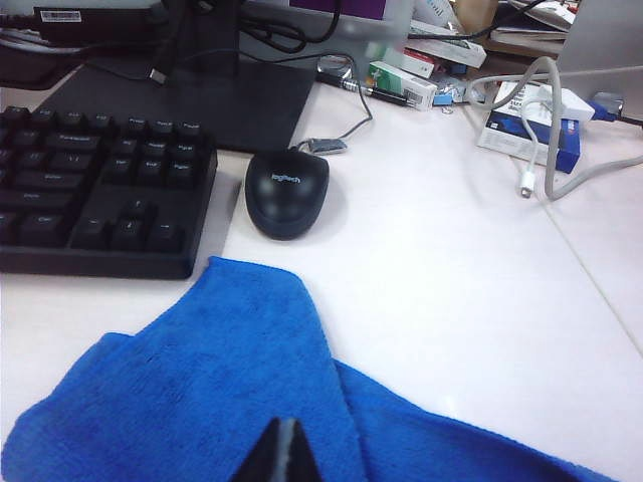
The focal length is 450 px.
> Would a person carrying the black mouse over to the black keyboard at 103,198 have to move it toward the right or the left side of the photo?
Left
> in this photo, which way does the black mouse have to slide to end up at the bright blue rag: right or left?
Left
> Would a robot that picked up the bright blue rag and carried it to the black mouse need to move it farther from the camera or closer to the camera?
Farther
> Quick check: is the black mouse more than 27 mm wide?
Yes
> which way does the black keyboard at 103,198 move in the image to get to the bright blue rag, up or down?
Down
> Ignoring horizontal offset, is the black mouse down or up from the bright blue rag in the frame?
Up
